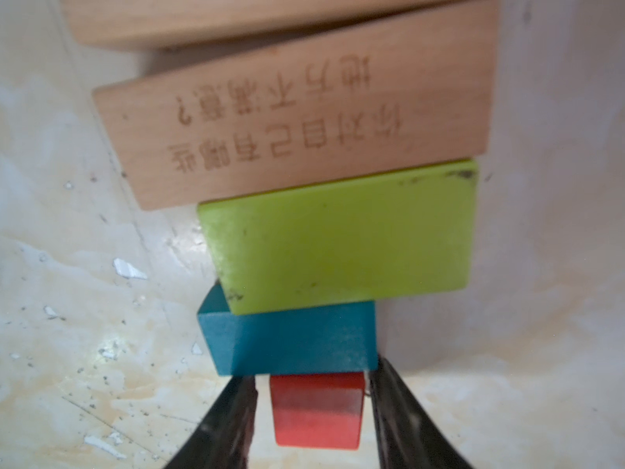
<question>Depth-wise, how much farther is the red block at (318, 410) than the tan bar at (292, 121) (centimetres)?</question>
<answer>Roughly 3.6 cm farther from the camera.</answer>
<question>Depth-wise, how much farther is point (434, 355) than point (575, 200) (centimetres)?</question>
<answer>Roughly 2.5 cm farther from the camera.</answer>
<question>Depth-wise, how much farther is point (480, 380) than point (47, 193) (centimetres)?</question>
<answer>Roughly 2.2 cm farther from the camera.</answer>
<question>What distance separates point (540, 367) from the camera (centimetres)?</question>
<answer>9.4 cm or so.</answer>
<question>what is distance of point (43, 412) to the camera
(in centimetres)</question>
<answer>Its depth is about 12.2 cm.</answer>
